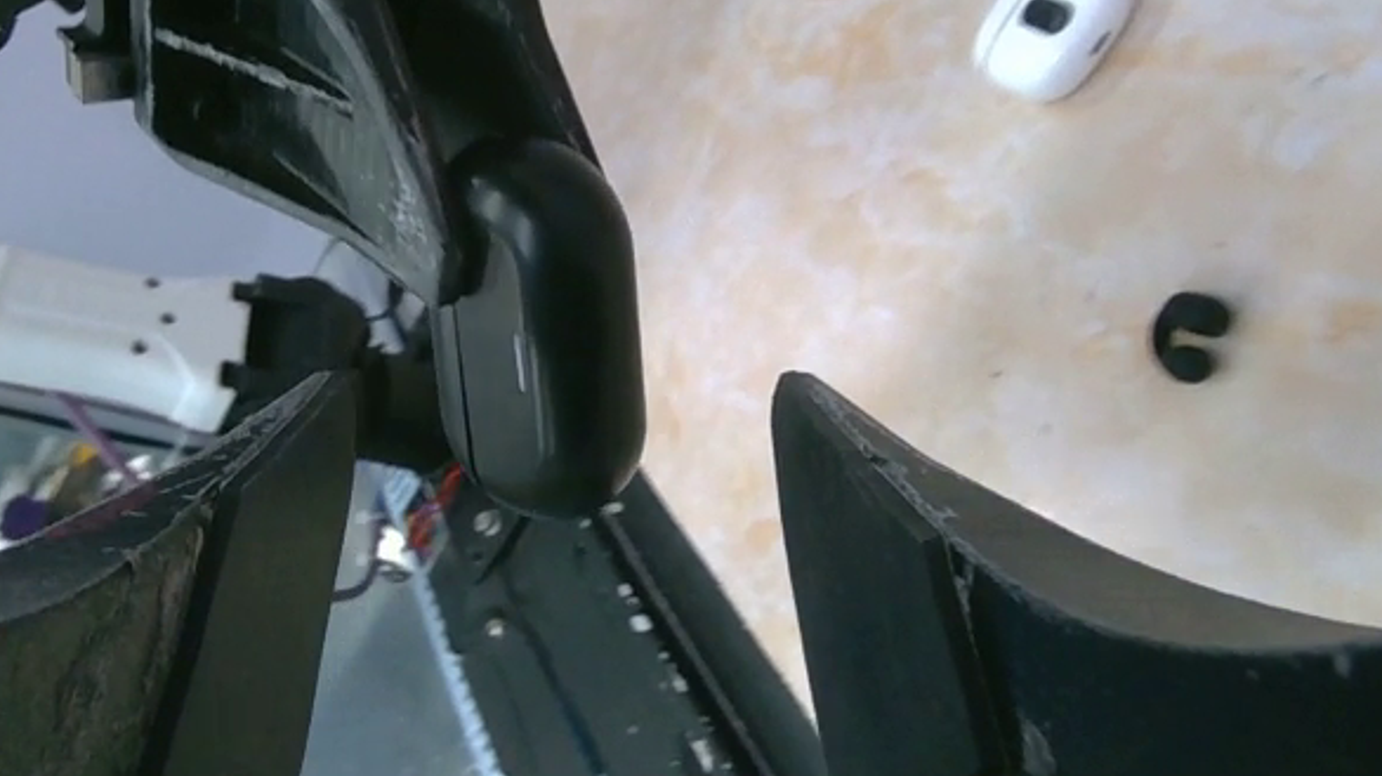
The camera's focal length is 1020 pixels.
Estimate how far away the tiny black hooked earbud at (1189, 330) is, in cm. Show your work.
Actual size ≈ 2.5 cm
Edges: (1173, 376), (1203, 294)
Size in pixels = √((1203 − 1173)² + (376 − 294)²) = 87 px
Depth = focal length × actual size / size in pixels = 1020 × 2.5 / 87 = 29.3 cm
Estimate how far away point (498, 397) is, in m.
0.169
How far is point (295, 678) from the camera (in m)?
0.114
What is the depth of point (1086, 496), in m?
0.313
